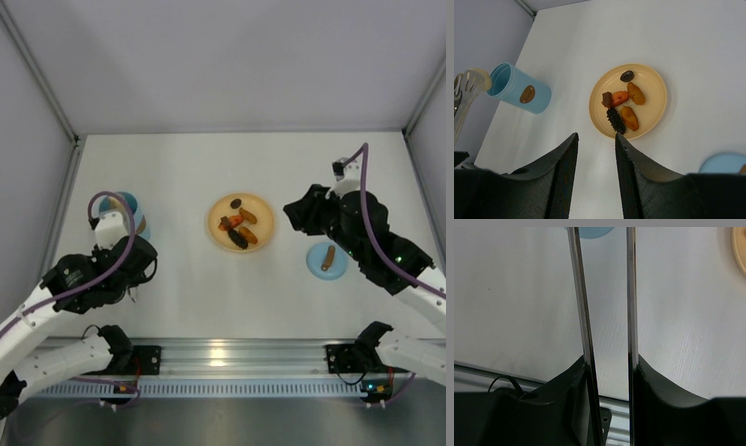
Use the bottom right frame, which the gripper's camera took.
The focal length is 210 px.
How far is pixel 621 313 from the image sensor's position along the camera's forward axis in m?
0.339

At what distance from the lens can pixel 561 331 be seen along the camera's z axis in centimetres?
34.4

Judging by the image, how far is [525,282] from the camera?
13.22 inches

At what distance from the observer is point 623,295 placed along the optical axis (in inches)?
13.19

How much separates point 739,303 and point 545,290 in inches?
12.79

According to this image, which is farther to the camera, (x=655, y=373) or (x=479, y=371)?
(x=479, y=371)

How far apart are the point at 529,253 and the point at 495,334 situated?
5.64 inches

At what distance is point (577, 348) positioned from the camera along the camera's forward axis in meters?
0.347

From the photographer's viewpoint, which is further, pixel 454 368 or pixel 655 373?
pixel 454 368

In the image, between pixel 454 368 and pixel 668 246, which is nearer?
pixel 668 246

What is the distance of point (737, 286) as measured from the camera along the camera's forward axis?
0.329 m

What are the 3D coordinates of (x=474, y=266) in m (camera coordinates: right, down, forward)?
(-0.201, -0.113, 0.334)

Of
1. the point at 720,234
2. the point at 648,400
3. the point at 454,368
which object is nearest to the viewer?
the point at 648,400

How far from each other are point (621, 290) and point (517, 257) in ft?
0.572

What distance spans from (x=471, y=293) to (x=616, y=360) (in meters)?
0.260

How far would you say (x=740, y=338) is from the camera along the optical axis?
33.9 centimetres

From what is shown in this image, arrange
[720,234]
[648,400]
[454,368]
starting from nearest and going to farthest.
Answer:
[648,400]
[720,234]
[454,368]

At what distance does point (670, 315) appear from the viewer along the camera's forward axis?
337mm

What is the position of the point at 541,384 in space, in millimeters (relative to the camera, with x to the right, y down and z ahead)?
(-99, 81, 357)

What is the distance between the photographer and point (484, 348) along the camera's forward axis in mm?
349

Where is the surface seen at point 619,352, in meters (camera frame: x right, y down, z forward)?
(0.033, 0.027, 0.346)

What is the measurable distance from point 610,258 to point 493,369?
0.268 m

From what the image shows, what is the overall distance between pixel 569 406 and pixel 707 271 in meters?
0.340
